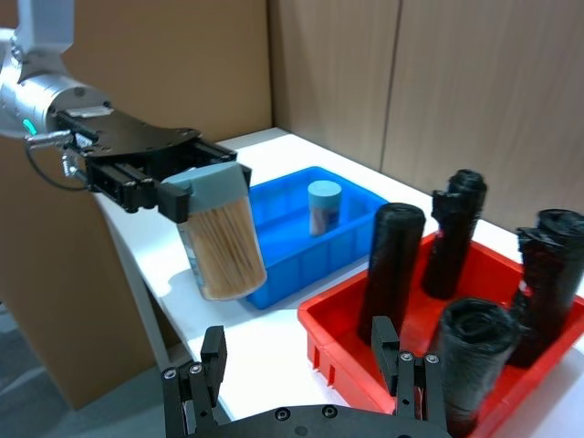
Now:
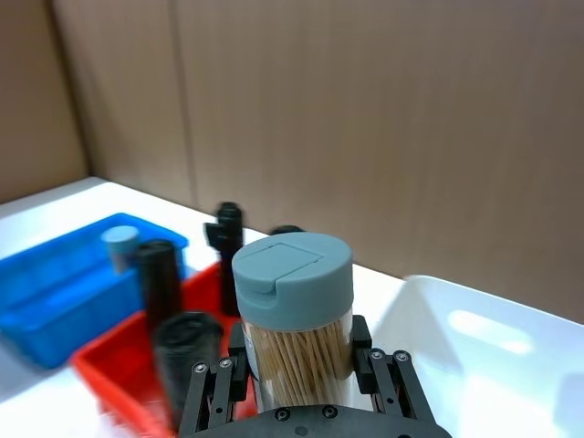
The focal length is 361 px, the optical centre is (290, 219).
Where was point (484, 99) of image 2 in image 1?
out of view
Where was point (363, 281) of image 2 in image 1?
out of view
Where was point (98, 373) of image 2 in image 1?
[327, 332]
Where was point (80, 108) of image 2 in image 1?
[277, 58]
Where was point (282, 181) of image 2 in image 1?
[506, 151]
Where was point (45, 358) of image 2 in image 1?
[259, 298]
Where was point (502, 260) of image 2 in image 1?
out of view
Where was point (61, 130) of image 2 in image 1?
[258, 79]
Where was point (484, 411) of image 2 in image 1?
out of view
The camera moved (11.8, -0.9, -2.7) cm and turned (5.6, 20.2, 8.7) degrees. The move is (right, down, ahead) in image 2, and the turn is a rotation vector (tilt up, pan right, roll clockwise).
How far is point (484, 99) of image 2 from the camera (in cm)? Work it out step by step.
Same point in image 1: out of view, so can't triangulate
Estimated depth ≈ 43.6 cm
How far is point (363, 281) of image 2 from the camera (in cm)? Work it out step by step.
Same point in image 1: out of view, so can't triangulate
Estimated depth ≈ 59.0 cm
